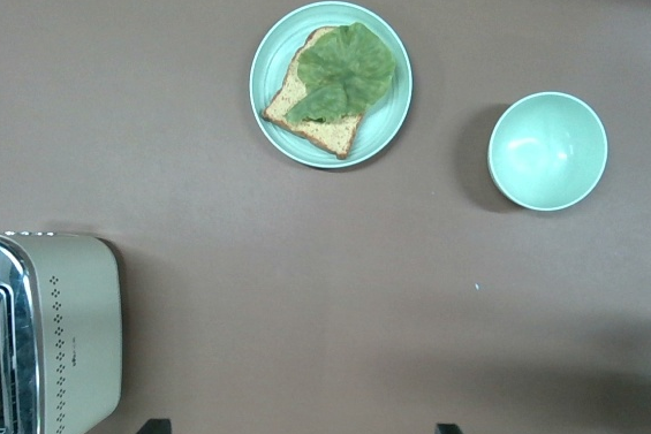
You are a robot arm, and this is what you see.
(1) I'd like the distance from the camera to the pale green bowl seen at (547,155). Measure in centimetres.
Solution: Approximately 55.5 centimetres.
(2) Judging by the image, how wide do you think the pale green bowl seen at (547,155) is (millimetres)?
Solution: Approximately 134 millimetres.
